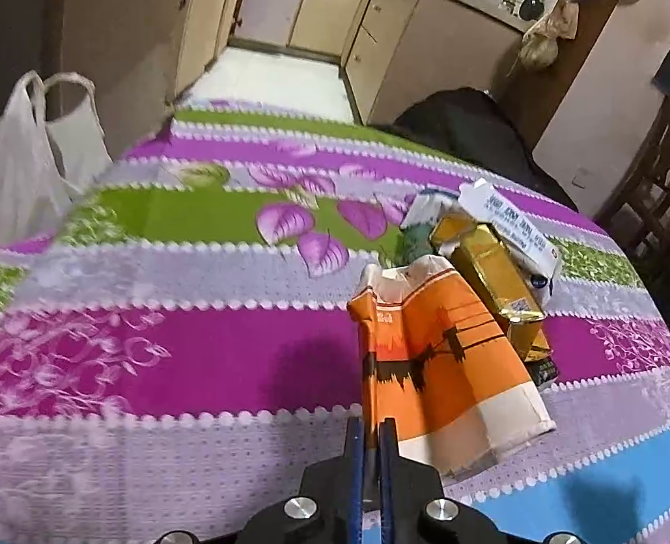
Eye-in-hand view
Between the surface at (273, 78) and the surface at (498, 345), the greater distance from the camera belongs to the surface at (273, 78).
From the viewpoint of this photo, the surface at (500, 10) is 1.23 m away.
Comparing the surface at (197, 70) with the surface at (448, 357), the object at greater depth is the surface at (197, 70).
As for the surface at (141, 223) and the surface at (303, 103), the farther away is the surface at (303, 103).
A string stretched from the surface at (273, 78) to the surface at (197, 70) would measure 0.57 m.
